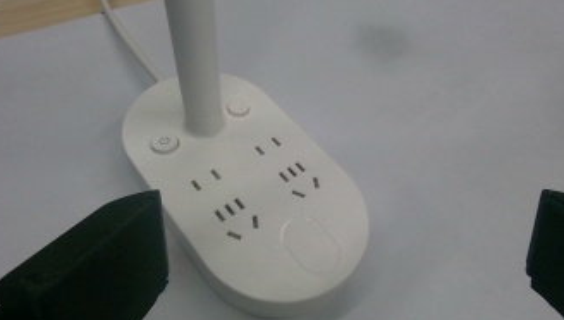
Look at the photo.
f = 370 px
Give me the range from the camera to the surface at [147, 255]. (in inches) 3.2
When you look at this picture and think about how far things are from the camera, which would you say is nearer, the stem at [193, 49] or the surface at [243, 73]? stem at [193, 49]
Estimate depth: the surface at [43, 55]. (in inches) 12.2
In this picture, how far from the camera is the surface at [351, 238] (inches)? 8.0
